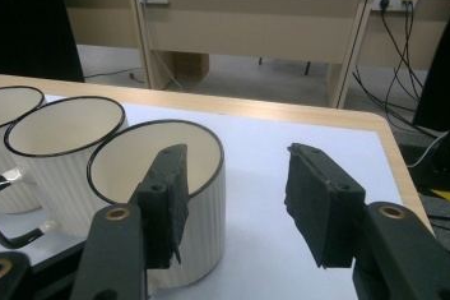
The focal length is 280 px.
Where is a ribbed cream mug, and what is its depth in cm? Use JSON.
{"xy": [54, 138], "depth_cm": 24.3}
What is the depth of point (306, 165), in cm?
8.6
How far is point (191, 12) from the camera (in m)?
1.530
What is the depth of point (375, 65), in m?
1.445
